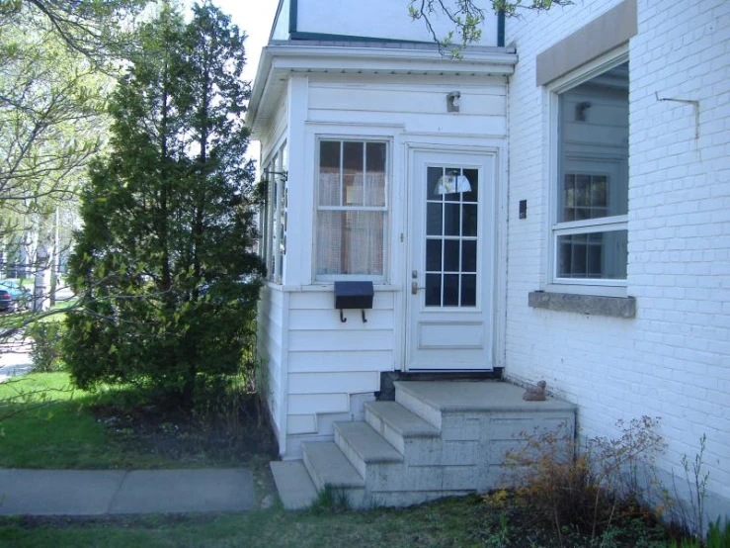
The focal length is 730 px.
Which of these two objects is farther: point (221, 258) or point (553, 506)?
point (221, 258)

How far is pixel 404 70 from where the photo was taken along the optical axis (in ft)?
22.6

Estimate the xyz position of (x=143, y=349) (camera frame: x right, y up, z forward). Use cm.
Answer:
(-225, -77, 739)

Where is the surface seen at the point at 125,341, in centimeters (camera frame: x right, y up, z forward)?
(-238, -67, 724)

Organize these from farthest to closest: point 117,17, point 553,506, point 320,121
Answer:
point 320,121 → point 117,17 → point 553,506

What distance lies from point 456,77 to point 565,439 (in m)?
3.59

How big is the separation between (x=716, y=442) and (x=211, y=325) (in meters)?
4.86

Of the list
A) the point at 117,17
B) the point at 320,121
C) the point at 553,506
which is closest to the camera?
the point at 553,506

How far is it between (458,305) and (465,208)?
0.95 metres

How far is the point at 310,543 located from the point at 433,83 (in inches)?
173

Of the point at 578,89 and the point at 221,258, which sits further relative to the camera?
the point at 221,258

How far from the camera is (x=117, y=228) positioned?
295 inches

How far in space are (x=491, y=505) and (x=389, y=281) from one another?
7.95ft

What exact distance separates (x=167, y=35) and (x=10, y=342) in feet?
15.7

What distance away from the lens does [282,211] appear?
7754 mm

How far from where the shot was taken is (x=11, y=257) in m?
3.98

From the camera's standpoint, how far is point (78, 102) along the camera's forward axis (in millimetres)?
4508

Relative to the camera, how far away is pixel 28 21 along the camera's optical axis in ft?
19.4

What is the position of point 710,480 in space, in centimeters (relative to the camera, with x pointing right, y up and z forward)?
(206, -123, 435)

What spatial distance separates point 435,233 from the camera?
7.11 meters

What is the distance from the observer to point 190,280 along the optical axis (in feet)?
24.8

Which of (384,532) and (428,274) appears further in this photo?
(428,274)

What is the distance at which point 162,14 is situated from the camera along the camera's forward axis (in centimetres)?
772
